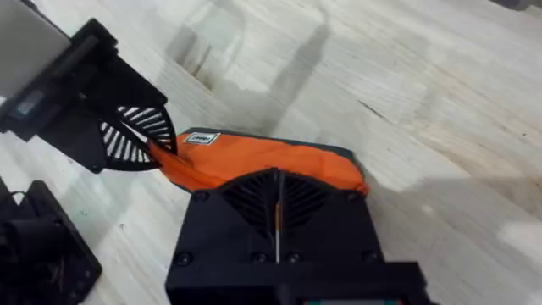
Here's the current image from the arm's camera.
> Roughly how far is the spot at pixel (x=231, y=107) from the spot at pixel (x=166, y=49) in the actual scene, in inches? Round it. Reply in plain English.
distance from the spot at pixel (x=231, y=107) to the spot at pixel (x=166, y=49) is roughly 6 in
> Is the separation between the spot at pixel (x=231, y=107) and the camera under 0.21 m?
no
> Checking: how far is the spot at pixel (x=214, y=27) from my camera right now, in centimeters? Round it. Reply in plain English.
From where the picture was taken, the spot at pixel (x=214, y=27) is about 40 cm away.
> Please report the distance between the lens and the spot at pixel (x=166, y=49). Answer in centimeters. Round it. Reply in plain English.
The z-distance from the camera to the spot at pixel (x=166, y=49) is 43 cm.
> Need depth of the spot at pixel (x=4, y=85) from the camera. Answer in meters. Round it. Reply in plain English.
In this image, the depth of the spot at pixel (x=4, y=85) is roughly 0.20 m.
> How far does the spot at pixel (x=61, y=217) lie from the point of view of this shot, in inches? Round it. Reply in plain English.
Looking through the camera, the spot at pixel (x=61, y=217) is about 18 in away.
